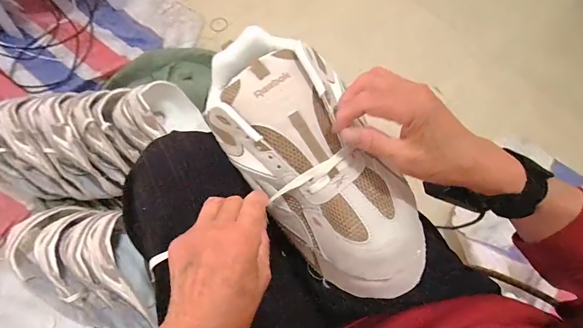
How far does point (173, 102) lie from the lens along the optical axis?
0.77 meters

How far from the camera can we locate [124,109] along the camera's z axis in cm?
63.6

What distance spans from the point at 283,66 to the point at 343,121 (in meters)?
0.08

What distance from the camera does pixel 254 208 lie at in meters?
0.26

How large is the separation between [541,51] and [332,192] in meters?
1.11

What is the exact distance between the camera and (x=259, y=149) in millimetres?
299

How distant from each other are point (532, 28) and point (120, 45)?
124.2 cm

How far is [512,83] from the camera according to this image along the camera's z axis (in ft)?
3.65

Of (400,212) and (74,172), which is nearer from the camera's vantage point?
(400,212)

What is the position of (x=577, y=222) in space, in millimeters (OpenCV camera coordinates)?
(253, 52, 285)

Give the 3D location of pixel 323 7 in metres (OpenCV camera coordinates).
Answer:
(0.103, -0.506, 1.047)

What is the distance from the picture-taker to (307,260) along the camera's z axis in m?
0.35

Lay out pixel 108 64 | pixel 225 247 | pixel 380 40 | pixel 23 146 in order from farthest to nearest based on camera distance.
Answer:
pixel 380 40 > pixel 108 64 > pixel 23 146 > pixel 225 247

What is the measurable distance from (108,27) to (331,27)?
668 millimetres

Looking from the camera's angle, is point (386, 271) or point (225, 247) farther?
point (386, 271)

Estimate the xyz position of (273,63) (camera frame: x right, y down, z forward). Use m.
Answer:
(-0.017, -0.093, 0.299)

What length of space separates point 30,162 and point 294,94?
26.88 inches

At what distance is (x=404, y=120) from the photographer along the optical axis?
249 millimetres

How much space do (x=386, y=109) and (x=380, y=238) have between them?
111mm

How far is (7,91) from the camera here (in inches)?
34.05

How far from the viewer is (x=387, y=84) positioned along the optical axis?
27.4 centimetres

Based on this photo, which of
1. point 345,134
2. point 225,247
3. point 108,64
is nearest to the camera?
point 225,247

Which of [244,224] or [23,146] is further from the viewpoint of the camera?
[23,146]
